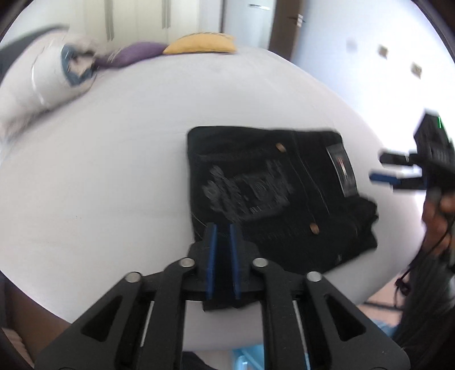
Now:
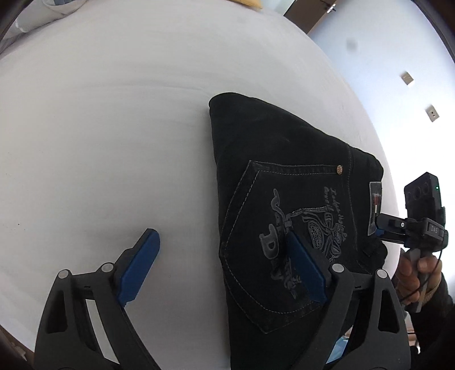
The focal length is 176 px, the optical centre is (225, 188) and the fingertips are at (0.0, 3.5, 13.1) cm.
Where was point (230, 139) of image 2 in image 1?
[191, 150]
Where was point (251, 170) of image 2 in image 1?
[199, 158]
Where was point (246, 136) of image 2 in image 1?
[200, 144]
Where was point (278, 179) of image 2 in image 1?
[221, 162]
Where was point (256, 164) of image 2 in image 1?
[203, 156]
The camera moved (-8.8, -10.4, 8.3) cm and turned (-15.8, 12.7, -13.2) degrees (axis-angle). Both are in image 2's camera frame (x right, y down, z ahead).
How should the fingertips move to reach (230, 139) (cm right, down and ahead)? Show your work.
Match in image 1: (191, 150)
Lens distortion: small
Corrected for the turn = (191, 150) rotated by (15.8, -12.7, 13.2) degrees = (159, 76)
Disparity in x = 159 − 230 = -71 px
Pixels from centre = 159 − 225 = -66 px
Depth = (focal length × move right − pixels from centre × move ahead) / disparity = (176 × (-8.8) − (-66) × 8.3) / (-71) = (-1548.8 − (-547.8)) / (-71) = -1001 / (-71) = 14.1 cm
Right of the camera = (x − centre x) × depth / focal length = (230 − 225) × 14.1 / 176 = 0.4 cm
Down from the camera = (y − centre y) × depth / focal length = (139 − 188) × 14.1 / 176 = -3.9 cm
Offset = (right, down, depth) − fingertips = (0.4, -3.9, 14.1) − (0.0, 3.5, 13.1) = (0.4, -7.4, 1.0) cm
Between the fingers? no
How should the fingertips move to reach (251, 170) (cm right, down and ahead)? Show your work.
Match in image 1: (199, 158)
Lens distortion: small
Corrected for the turn = (199, 158) rotated by (15.8, -12.7, 13.2) degrees = (168, 90)
Disparity in x = 168 − 251 = -83 px
Pixels from centre = 168 − 225 = -57 px
Depth = (focal length × move right − pixels from centre × move ahead) / disparity = (176 × (-8.8) − (-57) × 8.3) / (-83) = (-1548.8 − (-473.1)) / (-83) = -1075.7 / (-83) = 13.0 cm
Right of the camera = (x − centre x) × depth / focal length = (251 − 225) × 13.0 / 176 = 1.9 cm
Down from the camera = (y − centre y) × depth / focal length = (170 − 188) × 13.0 / 176 = -1.3 cm
Offset = (right, down, depth) − fingertips = (1.9, -1.3, 13.0) − (0.0, 3.5, 13.1) = (1.9, -4.8, -0.1) cm
Between the fingers? no
